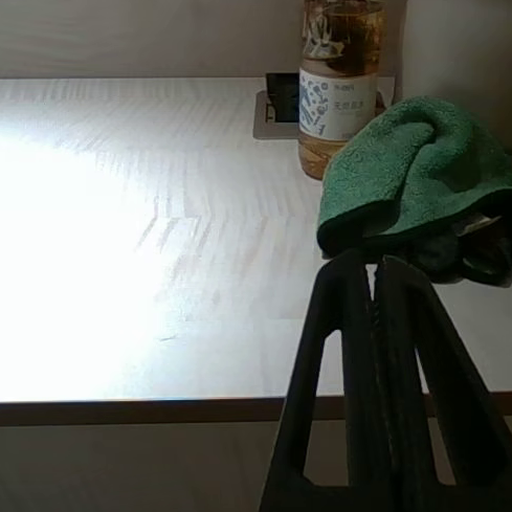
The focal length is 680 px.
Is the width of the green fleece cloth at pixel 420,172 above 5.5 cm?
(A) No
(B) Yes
B

